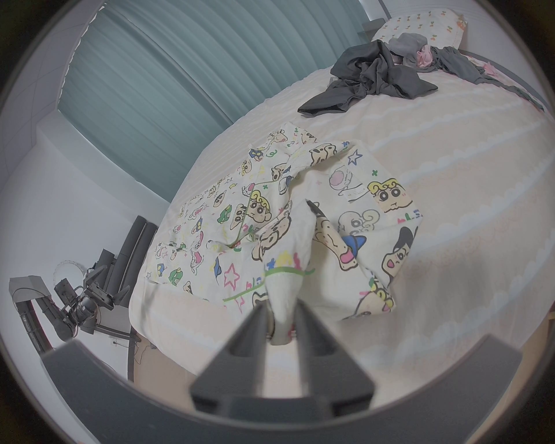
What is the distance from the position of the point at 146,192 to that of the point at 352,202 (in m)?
2.65

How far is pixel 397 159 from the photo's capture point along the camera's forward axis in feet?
0.48

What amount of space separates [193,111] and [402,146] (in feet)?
5.71

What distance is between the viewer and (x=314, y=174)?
0.20 meters

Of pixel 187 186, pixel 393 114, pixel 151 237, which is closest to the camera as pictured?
pixel 393 114

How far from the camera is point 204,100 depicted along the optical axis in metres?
1.10

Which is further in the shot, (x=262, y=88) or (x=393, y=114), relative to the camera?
(x=262, y=88)

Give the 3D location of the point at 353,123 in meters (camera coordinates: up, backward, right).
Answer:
(0.181, -0.226, 0.140)

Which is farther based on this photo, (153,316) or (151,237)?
(151,237)

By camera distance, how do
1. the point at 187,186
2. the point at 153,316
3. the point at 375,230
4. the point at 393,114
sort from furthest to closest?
the point at 187,186 > the point at 153,316 > the point at 393,114 > the point at 375,230

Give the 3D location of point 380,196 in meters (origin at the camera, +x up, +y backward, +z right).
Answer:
(0.026, -0.134, 0.107)

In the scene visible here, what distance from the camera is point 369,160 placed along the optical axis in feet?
0.52

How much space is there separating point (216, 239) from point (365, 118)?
35.4 centimetres

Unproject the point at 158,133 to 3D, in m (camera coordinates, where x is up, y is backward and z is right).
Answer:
(1.006, -1.261, -1.352)

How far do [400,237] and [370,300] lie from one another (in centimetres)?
5.7

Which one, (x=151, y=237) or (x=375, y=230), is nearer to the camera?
(x=375, y=230)

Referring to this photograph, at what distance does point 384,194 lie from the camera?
5.20 inches

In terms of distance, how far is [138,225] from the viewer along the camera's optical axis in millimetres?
1605

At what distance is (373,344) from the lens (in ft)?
0.27

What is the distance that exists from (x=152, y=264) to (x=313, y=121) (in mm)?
597

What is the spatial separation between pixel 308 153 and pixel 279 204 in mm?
86

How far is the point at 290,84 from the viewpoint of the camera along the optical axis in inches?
41.15

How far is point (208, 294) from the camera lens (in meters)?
0.19
